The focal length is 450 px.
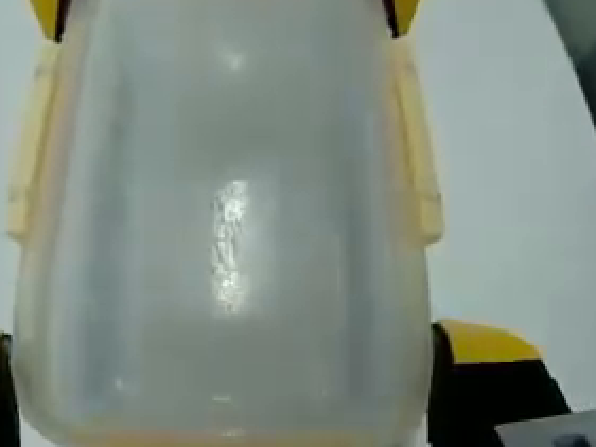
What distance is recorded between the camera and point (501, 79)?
22.5cm

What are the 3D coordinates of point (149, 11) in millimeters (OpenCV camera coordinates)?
(-56, -80, 151)

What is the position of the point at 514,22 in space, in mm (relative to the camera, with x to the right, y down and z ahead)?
(141, -115, 239)

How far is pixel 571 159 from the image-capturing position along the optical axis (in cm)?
21.8

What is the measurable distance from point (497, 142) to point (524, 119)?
2.7 cm

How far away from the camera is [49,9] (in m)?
0.13

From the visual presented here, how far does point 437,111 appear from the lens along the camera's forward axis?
214 mm

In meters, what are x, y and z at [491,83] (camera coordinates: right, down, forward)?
(0.109, -0.070, 0.224)

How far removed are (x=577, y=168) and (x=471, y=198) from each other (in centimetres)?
7.8

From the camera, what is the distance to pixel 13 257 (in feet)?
0.56

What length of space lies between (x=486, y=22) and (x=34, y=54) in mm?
262

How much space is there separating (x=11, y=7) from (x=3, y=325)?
18.3 cm

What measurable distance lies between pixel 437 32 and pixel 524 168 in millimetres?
89

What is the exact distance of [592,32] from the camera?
9.87 inches

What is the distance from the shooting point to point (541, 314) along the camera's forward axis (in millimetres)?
195

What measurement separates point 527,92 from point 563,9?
4.52 inches

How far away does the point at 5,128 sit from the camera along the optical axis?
7.29 inches

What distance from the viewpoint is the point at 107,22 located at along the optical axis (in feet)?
0.48
